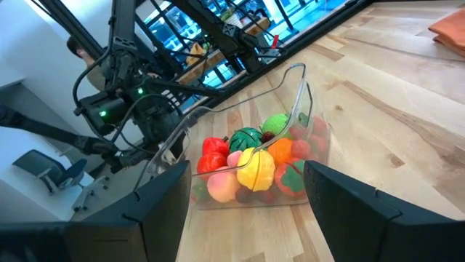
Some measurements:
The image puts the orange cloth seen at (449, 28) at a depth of 33 centimeters.
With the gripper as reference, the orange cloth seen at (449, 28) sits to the right.
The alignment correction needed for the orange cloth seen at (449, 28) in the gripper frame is 29 centimeters to the right and 7 centimeters up.
